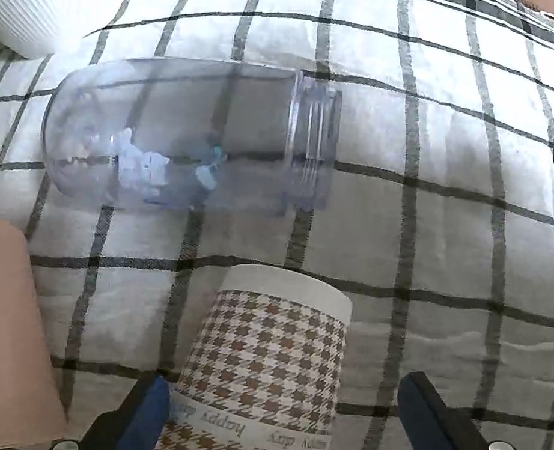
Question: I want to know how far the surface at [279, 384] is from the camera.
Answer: 10.1 centimeters.

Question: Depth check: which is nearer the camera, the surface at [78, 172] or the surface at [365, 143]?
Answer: It looks like the surface at [78, 172] is nearer.

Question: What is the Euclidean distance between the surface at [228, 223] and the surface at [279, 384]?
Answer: About 9.3 centimeters apart.

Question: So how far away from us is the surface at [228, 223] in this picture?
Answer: It's about 17.7 centimeters away.

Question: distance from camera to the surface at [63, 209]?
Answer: It's about 18.5 centimeters away.

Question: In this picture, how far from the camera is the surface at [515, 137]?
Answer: 19.2 centimeters.

